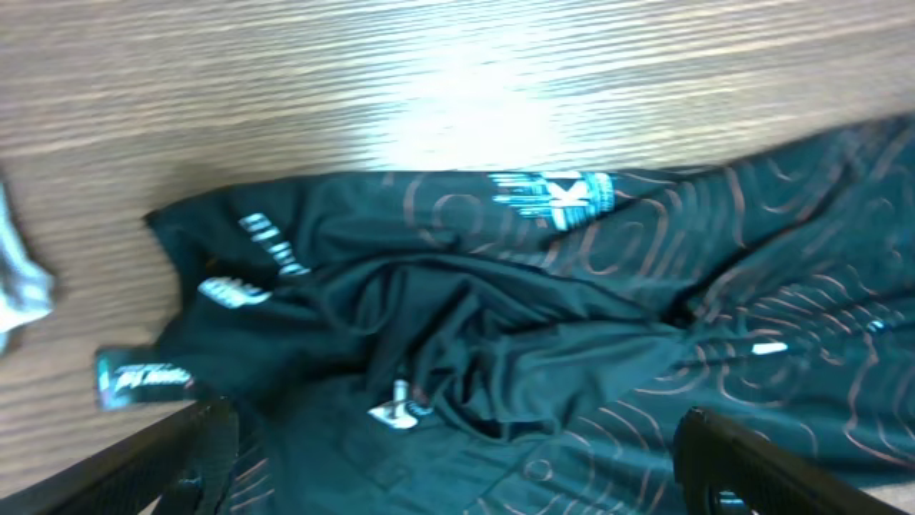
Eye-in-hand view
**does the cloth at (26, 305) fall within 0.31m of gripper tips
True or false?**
true

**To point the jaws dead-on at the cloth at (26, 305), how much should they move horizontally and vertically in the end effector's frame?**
0.183m left / 0.032m down

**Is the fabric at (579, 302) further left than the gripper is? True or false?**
false

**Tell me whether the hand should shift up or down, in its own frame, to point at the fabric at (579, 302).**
down

